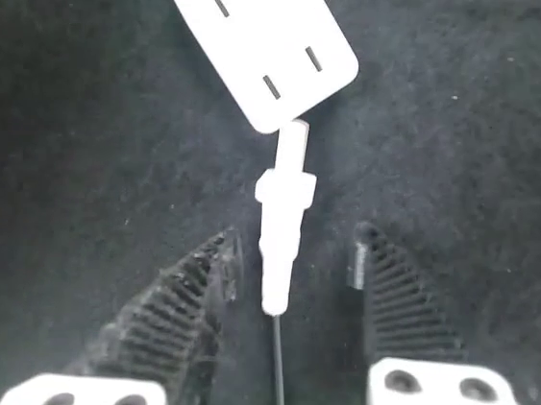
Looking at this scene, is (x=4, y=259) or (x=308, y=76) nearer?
(x=308, y=76)

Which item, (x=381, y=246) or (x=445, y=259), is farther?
(x=445, y=259)

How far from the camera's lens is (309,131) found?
125 mm

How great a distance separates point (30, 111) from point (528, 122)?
143 millimetres

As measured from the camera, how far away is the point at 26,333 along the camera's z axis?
0.137 m

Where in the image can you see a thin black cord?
[280, 364]

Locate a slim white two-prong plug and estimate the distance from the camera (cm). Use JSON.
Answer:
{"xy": [284, 216], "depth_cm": 12.2}

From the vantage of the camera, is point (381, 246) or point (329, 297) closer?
point (381, 246)

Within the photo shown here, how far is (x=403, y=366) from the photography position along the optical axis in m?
0.078

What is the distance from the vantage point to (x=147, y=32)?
11.8cm

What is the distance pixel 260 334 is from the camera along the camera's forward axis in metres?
0.140

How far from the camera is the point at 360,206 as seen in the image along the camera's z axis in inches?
5.17

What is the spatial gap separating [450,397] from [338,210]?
66 mm

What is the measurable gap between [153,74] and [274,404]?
11.0 centimetres

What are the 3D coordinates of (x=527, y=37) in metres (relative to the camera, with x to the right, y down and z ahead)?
(0.073, -0.047, 0.121)

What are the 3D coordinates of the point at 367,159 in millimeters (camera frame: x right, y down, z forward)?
(29, -13, 128)

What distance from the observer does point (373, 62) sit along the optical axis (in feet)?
0.399

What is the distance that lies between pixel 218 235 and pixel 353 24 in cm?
7.0

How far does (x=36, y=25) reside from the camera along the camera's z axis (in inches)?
4.60
